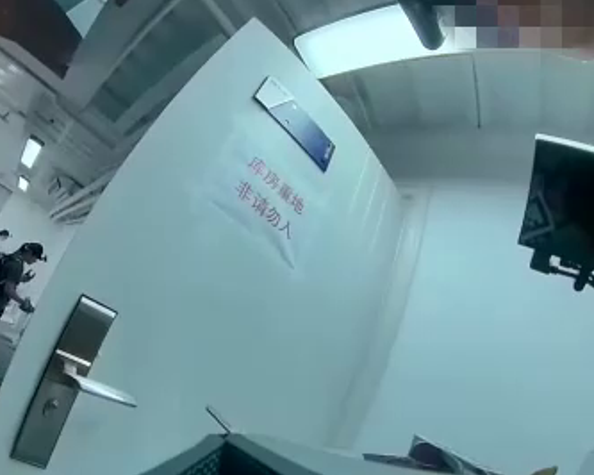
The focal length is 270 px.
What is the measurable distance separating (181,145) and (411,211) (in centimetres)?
96.1

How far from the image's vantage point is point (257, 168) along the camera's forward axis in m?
0.641

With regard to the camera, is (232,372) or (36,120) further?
(36,120)

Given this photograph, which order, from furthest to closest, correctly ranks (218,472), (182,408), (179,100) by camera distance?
(179,100), (182,408), (218,472)

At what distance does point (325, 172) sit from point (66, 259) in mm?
691

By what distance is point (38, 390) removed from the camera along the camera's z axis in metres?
0.246

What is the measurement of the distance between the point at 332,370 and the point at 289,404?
0.185 metres

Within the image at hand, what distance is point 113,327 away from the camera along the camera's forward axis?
0.364 meters

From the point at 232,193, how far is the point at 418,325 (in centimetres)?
72.2

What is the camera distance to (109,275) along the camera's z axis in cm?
37.7

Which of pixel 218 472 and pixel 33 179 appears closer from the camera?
pixel 218 472

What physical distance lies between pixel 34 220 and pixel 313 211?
4.390 metres

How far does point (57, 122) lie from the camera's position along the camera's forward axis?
6.670 ft

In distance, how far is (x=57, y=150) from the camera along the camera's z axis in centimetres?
230.3

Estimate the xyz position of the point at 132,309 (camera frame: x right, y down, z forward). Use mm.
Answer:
(-281, 117, 395)

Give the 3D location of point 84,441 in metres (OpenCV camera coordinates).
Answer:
(-0.355, 0.348, 0.278)

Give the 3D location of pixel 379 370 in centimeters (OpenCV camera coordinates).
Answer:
(28.6, 41.1, 82.5)

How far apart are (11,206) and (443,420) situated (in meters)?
5.090

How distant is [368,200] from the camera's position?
973 mm

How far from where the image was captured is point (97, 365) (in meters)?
0.331

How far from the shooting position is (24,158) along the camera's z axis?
93.82 inches

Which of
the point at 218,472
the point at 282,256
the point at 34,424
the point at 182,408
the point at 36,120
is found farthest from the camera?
the point at 36,120
